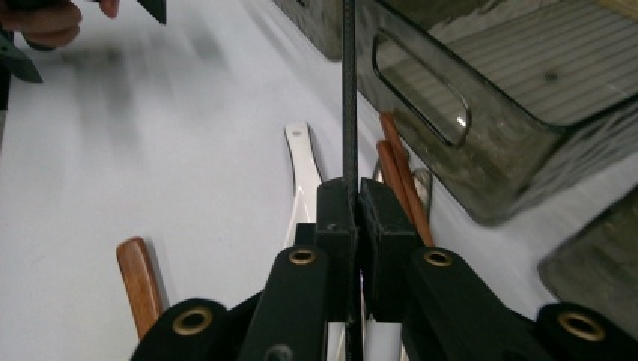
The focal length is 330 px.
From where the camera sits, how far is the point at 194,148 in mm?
232

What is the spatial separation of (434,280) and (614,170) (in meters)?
0.198

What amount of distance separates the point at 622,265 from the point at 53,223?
0.948 feet

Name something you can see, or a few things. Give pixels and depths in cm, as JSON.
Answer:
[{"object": "desk", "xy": [151, 151], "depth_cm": 23.4}, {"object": "thin black stick", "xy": [348, 91], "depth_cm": 11.9}, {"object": "white spoon", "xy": [301, 161], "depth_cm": 19.9}]

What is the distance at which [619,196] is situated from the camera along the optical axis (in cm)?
18.0

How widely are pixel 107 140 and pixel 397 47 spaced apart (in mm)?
218

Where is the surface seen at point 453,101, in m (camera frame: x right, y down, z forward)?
(0.064, -0.038, 0.155)

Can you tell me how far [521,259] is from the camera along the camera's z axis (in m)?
0.164

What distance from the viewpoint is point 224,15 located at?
34.2 centimetres

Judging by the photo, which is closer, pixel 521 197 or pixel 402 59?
pixel 521 197

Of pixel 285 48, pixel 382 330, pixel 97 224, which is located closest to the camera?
pixel 382 330

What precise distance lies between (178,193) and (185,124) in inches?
2.57

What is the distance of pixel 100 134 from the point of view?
0.250m

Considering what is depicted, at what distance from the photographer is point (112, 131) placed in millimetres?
251

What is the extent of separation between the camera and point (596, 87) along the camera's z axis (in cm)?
23.1

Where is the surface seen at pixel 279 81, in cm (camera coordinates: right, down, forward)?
(-3.2, -8.1, 26.8)

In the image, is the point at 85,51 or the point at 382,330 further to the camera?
the point at 85,51

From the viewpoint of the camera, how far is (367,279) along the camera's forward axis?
81 mm
